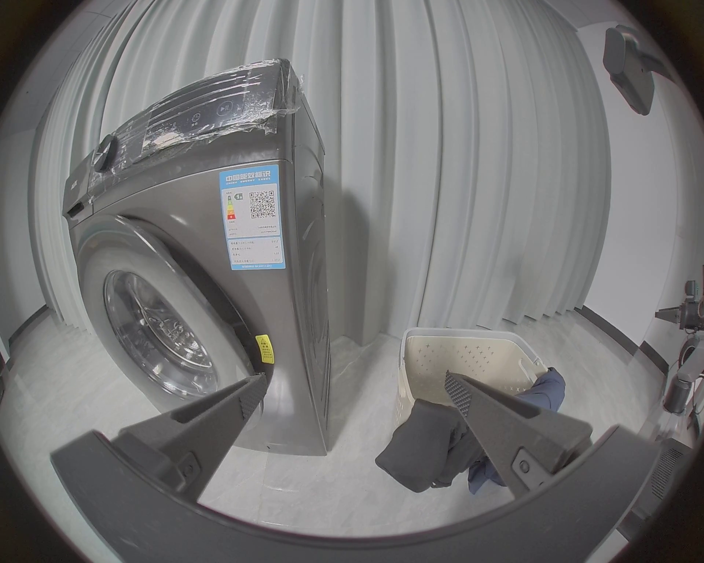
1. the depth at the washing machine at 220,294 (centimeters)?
Somewhere near 20.8 centimeters.
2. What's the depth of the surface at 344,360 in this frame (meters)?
That's 0.832 meters.
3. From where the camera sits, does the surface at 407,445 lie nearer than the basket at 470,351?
Yes
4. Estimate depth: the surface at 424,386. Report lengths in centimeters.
About 58.7 centimeters from the camera.
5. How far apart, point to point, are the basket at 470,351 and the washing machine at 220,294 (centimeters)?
roughly 63.0 centimeters
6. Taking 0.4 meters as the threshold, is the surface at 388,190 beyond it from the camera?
Yes
